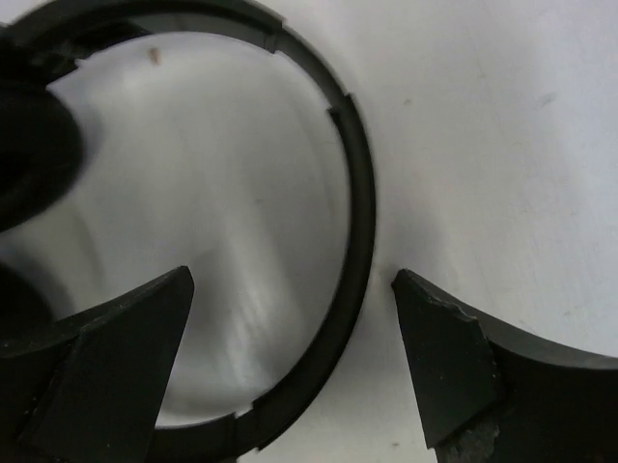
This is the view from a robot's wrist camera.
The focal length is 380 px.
Query: Please report the distance between the lens and the curved headband at (362, 193).
Result: 14.0 centimetres
Query: Estimate the distance from the camera to the ear cups at (29, 145).
Result: 13.1 centimetres
Query: Which is more close to camera, point (137, 367) or point (164, 415)?
Result: point (137, 367)
Query: I'd like the distance from the camera to point (105, 422).
Result: 8.8 centimetres
Query: Can you measure the ear cups at (29, 145) to the curved headband at (362, 193)?
Result: 11.9 centimetres
